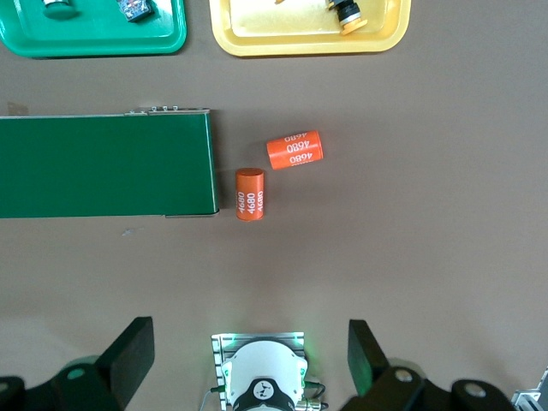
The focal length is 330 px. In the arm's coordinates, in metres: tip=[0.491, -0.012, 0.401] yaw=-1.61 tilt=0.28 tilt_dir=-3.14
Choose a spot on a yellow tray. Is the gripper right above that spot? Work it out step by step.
Yellow tray: pixel (308, 38)
Going straight down, the gripper lands at: (263, 147)
Error right in the picture: about 0.067 m
Error up in the picture: about 0.159 m
Picture right, in the arm's axes = (cos(yaw), sin(yaw)) = (cos(-1.61), sin(-1.61)) = (-0.039, -0.999)
Picture up, in the arm's axes = (-sin(yaw), cos(yaw)) = (0.999, -0.039)
Move = error right * picture right + error up * picture up = 0.067 * (-0.039, -0.999) + 0.159 * (0.999, -0.039) = (0.156, -0.073) m
Target = tip + move = (0.491, -0.012) + (0.156, -0.073) = (0.647, -0.085) m
Distance to move = sqrt(0.156^2 + (-0.073)^2) = 0.172 m
Lined up (within 0.02 m)? 0.172 >= 0.02, so no
